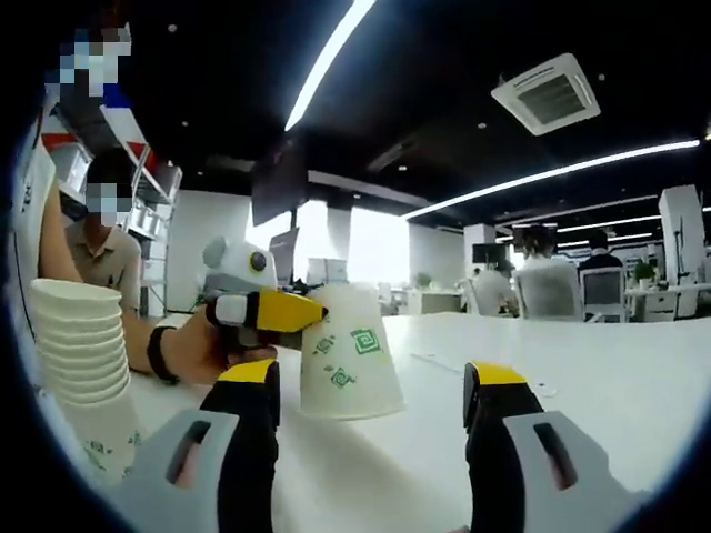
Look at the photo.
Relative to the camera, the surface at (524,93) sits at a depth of 1.34 m.
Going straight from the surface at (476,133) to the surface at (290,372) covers 3.29 m.
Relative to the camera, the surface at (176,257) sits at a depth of 3.60 m.
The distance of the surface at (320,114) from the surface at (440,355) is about 2.99 m.
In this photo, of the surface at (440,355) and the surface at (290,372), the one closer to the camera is the surface at (290,372).
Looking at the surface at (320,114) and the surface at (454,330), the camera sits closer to the surface at (454,330).
